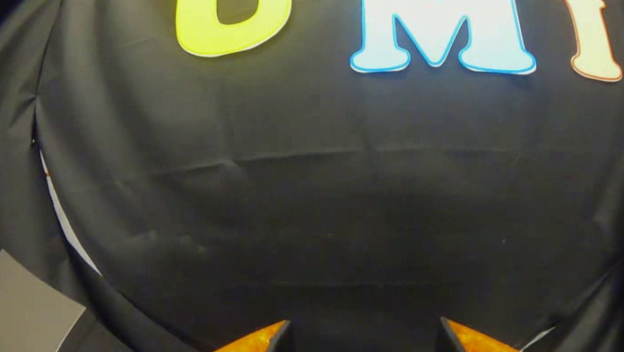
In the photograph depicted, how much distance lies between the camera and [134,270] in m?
0.697

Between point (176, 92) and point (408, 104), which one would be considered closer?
point (408, 104)

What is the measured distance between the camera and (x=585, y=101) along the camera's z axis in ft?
1.252

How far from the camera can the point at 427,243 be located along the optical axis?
1.886ft

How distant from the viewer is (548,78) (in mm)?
398

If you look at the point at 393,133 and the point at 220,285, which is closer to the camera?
the point at 393,133

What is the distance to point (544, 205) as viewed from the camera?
485mm

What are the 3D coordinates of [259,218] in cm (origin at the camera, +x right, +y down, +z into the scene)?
(-12.1, 10.7, 64.4)

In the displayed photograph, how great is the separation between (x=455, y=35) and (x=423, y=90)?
0.146 meters

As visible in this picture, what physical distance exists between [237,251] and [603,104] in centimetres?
96.5

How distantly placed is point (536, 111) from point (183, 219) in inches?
32.93

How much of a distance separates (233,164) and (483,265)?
2.088 feet

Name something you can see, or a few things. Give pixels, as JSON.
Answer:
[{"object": "pale grey panel", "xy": [21, 323]}]

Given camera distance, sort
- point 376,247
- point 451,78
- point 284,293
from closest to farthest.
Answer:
point 451,78, point 376,247, point 284,293

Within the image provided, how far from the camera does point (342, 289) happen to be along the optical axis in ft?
2.166

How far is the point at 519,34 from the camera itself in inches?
15.13

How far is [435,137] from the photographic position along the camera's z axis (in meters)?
0.505

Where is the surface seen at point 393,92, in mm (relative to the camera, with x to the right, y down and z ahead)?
(142, -181, 501)
